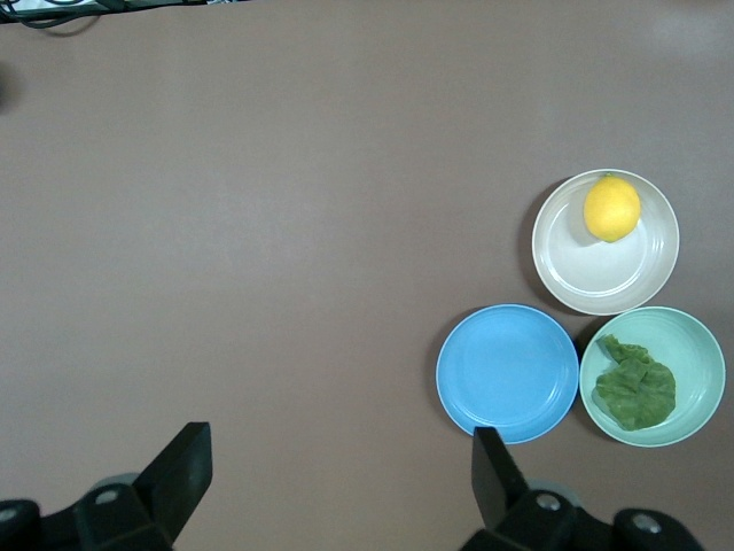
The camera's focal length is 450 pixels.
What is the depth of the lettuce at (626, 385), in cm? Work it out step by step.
Actual size ≈ 9.9 cm
Endpoints: (603, 412), (651, 358)
Size in the image = √((651 - 603)² + (412 - 358)²) = 72 px
Distance = focal length × actual size / size in the image = 450 × 9.9 / 72 = 61.9 cm
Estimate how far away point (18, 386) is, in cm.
67.1
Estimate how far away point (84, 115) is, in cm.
64.1
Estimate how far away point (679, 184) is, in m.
0.611
